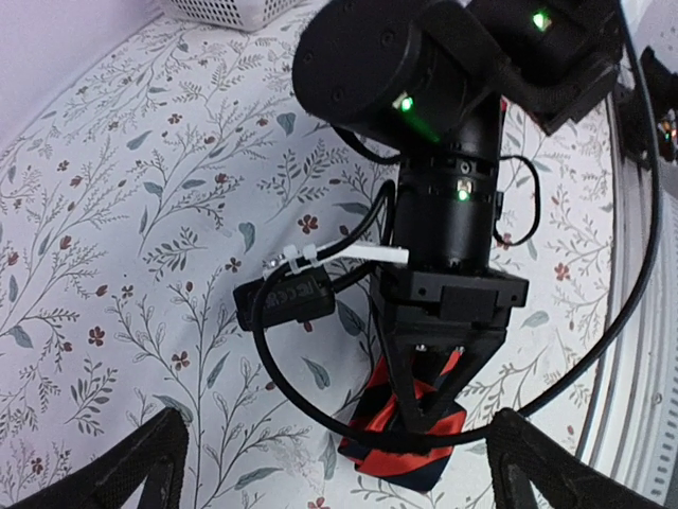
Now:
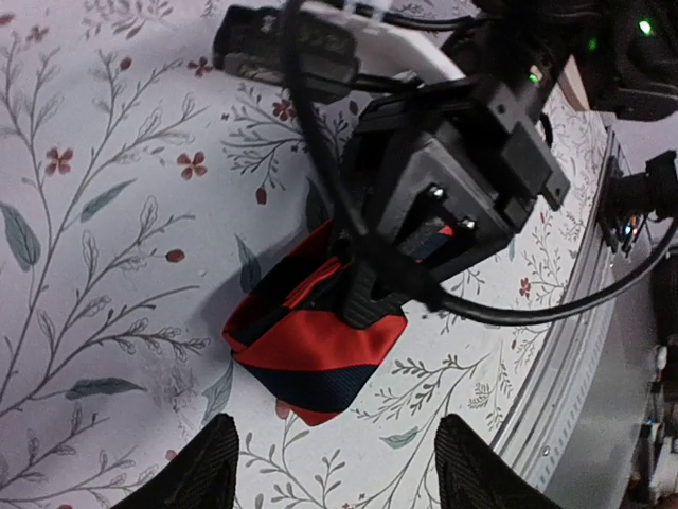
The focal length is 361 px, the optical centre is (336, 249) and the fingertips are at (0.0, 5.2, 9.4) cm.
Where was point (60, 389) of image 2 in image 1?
[230, 486]
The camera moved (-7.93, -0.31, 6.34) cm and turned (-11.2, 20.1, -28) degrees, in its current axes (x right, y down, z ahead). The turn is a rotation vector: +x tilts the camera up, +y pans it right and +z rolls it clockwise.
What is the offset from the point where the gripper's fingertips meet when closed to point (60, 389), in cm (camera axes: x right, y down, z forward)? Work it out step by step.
Same point in image 1: (230, 486)
Lens distortion: too large to triangulate
Depth by eye ≈ 11.0 cm
Right of the camera ≈ -11.2 cm
Down from the camera ≈ 5.7 cm
From the fingertips = (right, down, depth) − fingertips = (-11.2, 5.7, 11.0) − (0.0, 5.2, 9.4) = (-11.2, 0.5, 1.6) cm
Would closing now pinch that exact spot? no
